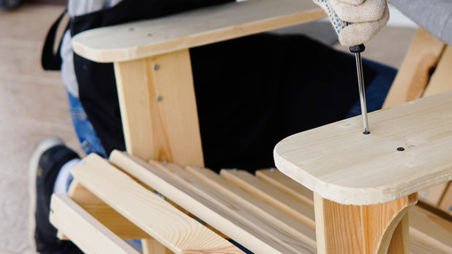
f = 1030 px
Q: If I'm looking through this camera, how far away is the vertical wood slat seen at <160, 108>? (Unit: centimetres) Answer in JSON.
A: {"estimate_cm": 141}
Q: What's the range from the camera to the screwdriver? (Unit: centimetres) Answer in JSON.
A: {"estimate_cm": 111}
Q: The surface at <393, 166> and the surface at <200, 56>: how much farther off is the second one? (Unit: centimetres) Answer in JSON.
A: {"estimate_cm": 52}
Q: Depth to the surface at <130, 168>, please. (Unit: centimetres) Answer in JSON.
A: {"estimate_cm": 138}
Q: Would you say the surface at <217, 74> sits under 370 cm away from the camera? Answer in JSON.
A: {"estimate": true}
